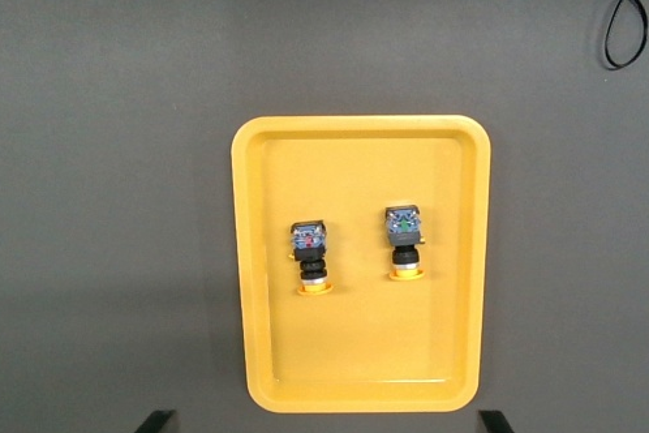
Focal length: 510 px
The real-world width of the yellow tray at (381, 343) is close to twenty-six centimetres.
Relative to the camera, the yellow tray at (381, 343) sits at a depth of fifty-nine centimetres.
